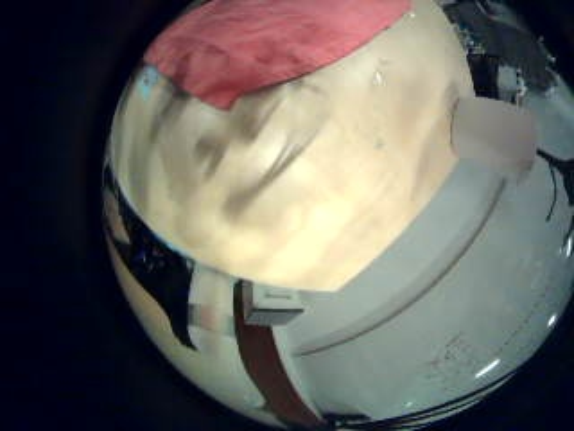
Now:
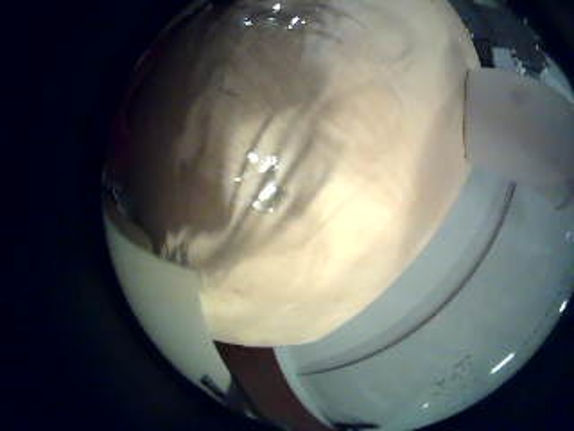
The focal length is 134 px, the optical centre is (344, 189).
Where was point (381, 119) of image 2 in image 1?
[410, 125]
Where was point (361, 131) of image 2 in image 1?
[403, 128]
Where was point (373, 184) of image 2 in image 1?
[404, 149]
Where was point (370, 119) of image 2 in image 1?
[406, 124]
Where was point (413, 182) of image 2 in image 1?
[419, 154]
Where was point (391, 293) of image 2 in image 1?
[392, 268]
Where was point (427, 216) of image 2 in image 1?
[426, 180]
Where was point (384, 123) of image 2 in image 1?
[411, 126]
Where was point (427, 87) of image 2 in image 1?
[429, 112]
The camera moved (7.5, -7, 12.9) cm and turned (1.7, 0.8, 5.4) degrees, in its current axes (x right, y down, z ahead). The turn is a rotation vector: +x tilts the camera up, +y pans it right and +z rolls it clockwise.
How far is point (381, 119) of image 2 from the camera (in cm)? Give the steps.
Same point in image 1: (410, 125)
Lens distortion: too large to triangulate
Estimated depth ≈ 7.6 cm
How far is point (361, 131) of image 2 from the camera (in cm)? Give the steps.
Same point in image 1: (403, 128)
Lens distortion: too large to triangulate
Estimated depth ≈ 7.3 cm
